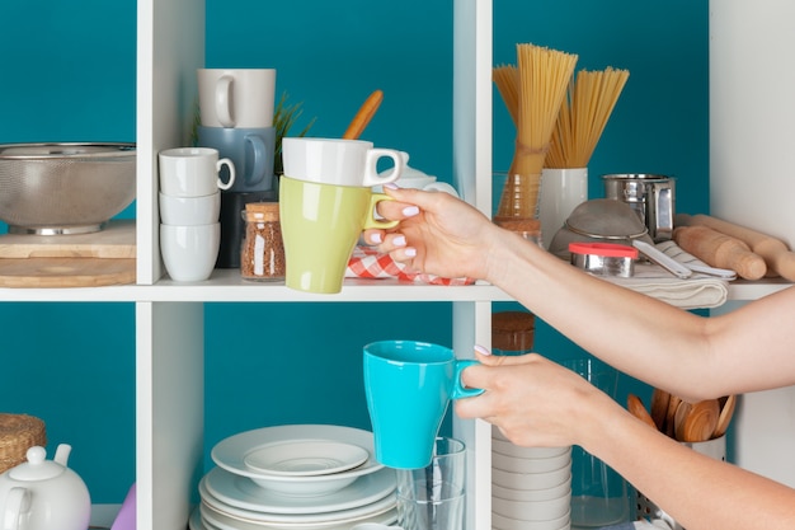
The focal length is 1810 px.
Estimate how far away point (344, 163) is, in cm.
167.8
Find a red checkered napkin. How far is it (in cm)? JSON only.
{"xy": [390, 268], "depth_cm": 194.7}
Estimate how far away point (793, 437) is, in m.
2.022
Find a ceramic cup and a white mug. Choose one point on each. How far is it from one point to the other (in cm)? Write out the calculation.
Ceramic cup: pixel (410, 398), depth ≈ 171.8 cm
White mug: pixel (338, 162), depth ≈ 167.5 cm
Offset in the image plane ≈ 23.2 cm
Depth offset = 171.8 - 167.5 = 4.3 cm
Distance = √(offset in the image plane² + depth offset²) = √(23.2² + 4.3²) = 23.6 cm
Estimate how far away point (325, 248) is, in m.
1.703
